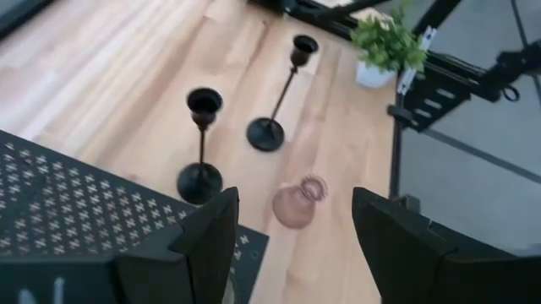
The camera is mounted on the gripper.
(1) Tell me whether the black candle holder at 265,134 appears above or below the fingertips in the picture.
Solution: above
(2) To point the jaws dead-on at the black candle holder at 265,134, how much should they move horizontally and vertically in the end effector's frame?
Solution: 24 mm left and 76 mm down
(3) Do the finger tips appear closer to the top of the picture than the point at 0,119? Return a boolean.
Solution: false
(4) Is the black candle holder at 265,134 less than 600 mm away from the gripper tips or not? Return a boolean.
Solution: true
